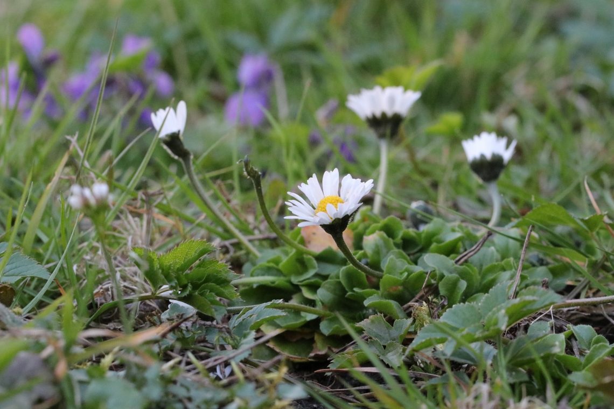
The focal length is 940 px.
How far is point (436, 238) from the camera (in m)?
0.272
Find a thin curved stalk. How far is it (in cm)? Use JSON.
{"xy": [213, 207], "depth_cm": 26.8}
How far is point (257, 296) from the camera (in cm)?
26.6
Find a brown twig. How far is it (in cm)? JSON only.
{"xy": [521, 262], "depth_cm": 24.6}
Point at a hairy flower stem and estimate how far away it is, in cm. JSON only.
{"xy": [113, 277], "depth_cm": 21.5}
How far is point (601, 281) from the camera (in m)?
0.270
